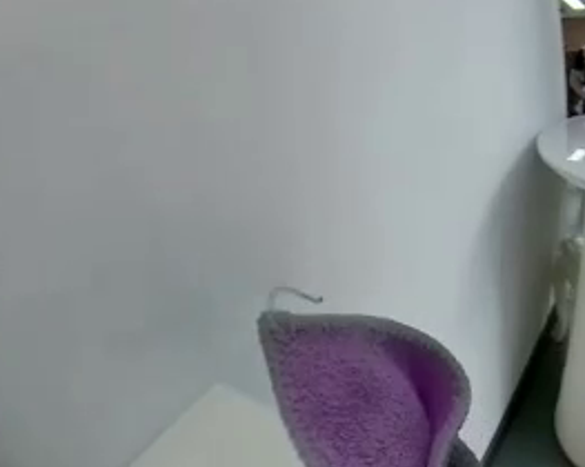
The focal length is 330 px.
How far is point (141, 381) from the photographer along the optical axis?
199mm

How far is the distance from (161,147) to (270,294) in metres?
0.121

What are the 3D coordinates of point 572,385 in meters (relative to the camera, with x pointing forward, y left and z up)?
(0.522, -0.619, -0.309)

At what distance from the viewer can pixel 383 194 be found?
0.346 meters

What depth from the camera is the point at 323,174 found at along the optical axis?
0.298m

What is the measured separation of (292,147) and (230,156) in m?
0.053

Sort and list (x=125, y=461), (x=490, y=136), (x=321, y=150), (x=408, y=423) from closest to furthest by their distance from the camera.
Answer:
(x=408, y=423), (x=125, y=461), (x=321, y=150), (x=490, y=136)

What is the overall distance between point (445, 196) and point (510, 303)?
40.7cm

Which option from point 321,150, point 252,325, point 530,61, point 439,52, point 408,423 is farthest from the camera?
point 530,61

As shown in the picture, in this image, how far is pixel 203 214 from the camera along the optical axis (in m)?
0.234

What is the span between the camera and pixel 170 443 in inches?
7.78

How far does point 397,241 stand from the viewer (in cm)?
36.2

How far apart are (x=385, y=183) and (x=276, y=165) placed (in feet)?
0.428

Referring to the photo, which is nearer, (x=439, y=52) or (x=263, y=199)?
(x=263, y=199)

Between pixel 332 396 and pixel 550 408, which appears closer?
pixel 332 396

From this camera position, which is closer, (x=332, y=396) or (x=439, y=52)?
(x=332, y=396)

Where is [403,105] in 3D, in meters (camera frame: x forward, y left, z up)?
(0.366, -0.109, 0.143)

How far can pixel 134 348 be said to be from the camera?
0.655ft

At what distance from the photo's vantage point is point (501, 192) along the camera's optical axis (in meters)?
0.565

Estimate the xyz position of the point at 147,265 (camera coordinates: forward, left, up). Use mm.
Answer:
(210, 85, -15)

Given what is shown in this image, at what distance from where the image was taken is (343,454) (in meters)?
0.081

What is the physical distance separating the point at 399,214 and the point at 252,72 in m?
0.200

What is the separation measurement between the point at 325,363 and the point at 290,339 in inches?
0.53
